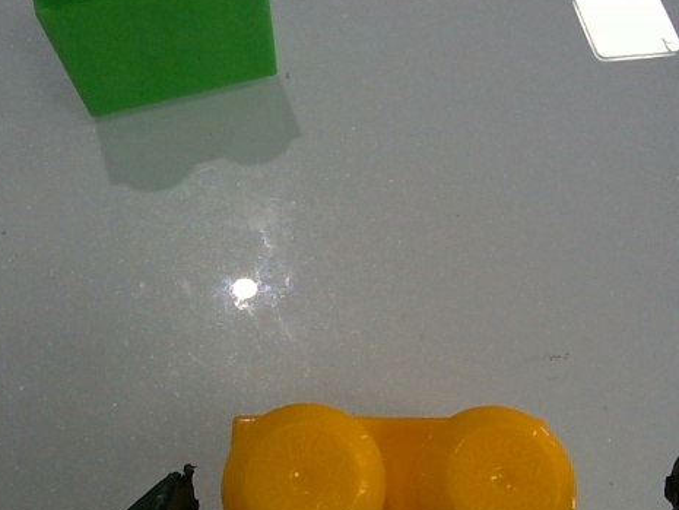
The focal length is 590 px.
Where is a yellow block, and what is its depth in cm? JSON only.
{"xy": [397, 496], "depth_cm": 10.2}
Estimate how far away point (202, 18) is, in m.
0.168
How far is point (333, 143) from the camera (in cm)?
19.3
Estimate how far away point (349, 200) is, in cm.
18.6
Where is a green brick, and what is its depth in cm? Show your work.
Position in the image: (156, 41)
Endpoints: (54, 48), (273, 48)
Apparent span = 273 - 54 = 219 px
Real span ≈ 6.5 cm
Depth = focal length · real span / apparent span = 590 · 6.5 / 219 = 17.5 cm
